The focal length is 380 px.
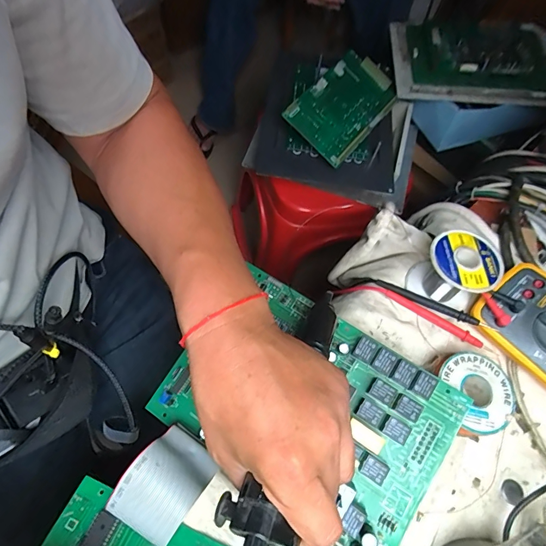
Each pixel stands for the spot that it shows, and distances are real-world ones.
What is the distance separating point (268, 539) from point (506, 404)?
0.242 m

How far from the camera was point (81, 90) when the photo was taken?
0.250 meters

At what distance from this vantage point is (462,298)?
0.392 m

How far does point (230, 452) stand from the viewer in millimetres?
208

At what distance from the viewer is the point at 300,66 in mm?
684

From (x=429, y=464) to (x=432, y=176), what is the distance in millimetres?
656

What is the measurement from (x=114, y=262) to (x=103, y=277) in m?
0.026

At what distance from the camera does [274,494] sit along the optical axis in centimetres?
18.6

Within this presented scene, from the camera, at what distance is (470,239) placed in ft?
1.165

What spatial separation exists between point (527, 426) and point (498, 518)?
0.084m

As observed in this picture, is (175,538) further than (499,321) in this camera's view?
No

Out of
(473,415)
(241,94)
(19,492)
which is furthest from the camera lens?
(241,94)

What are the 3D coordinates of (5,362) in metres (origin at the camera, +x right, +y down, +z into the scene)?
(-0.227, 0.076, 0.322)

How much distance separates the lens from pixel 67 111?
0.259 metres

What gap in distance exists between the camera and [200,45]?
114.5 centimetres

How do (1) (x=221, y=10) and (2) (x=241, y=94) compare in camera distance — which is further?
(2) (x=241, y=94)

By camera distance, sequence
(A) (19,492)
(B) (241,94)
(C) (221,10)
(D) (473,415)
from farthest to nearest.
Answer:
(B) (241,94) → (C) (221,10) → (A) (19,492) → (D) (473,415)

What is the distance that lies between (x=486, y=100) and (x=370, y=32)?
0.559 metres

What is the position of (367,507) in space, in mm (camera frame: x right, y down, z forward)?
(74, 183, 297)

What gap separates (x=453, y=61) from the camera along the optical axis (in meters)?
0.665

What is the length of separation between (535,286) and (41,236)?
0.455 m

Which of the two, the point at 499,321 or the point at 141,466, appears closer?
the point at 141,466

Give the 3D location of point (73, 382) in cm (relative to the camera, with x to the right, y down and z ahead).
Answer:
(-19.5, 10.7, 36.9)
